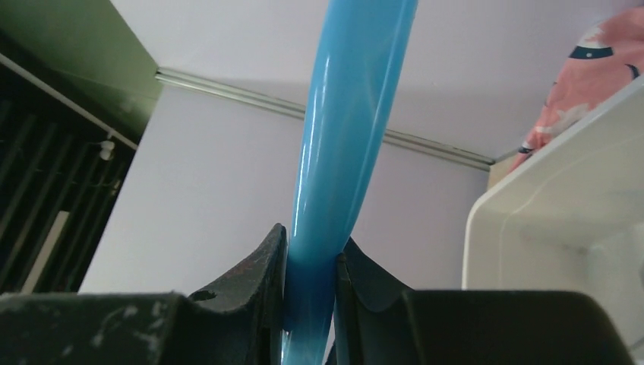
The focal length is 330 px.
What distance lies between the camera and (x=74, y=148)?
2.092 m

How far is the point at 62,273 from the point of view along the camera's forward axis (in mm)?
2234

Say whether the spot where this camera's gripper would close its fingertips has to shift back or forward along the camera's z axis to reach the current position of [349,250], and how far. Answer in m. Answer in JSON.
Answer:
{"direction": "back", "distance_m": 0.044}

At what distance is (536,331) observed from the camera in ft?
0.103

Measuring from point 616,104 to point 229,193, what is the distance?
2.523 feet

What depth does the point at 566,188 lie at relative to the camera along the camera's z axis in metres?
0.401

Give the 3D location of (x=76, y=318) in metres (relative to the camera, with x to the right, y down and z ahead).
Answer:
(-0.024, 0.013, 0.032)

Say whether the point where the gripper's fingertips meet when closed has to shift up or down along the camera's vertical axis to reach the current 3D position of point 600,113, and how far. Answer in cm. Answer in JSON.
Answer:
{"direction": "up", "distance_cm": 8.7}

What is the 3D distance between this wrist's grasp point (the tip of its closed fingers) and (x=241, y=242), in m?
0.728

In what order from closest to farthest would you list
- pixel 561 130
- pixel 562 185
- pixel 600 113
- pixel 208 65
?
1. pixel 600 113
2. pixel 562 185
3. pixel 561 130
4. pixel 208 65

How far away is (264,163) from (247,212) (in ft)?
0.455

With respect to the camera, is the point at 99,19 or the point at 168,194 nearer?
the point at 168,194

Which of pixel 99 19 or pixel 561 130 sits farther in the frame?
pixel 99 19

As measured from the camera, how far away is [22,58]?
1768mm

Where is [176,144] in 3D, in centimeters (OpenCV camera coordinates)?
(-39.4, -11.0, 88.4)

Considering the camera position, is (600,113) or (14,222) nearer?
(600,113)

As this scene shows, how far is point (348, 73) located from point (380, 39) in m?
0.012

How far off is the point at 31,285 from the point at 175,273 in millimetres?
1998

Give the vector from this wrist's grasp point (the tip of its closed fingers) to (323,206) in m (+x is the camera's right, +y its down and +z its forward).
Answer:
(0.004, -0.014, -0.051)

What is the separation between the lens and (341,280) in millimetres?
86

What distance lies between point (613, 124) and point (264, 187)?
710mm

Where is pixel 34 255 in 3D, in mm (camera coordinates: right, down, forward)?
(-1806, 446, 2036)

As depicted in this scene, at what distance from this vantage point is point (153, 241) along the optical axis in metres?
0.828

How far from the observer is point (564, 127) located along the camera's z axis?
506 mm

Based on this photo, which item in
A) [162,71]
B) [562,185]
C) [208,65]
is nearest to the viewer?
[562,185]

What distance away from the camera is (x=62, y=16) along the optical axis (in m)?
1.743

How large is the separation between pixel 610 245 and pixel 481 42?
1.144 feet
